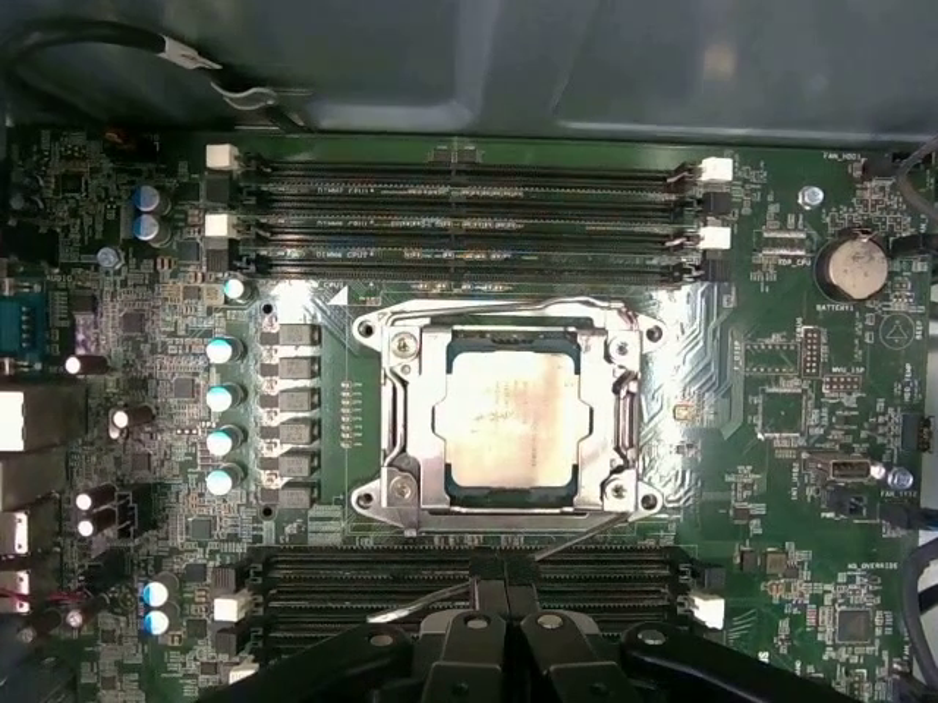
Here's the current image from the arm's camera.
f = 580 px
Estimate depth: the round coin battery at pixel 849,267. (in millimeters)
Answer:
Approximately 189 millimeters.
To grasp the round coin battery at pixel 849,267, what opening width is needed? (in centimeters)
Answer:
I'd put it at 2.4 centimeters.
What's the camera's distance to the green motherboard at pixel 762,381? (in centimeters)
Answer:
The green motherboard at pixel 762,381 sits about 19.6 centimeters away.
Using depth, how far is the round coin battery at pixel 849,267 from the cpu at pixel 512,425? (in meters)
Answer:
Best guess: 0.123 meters.
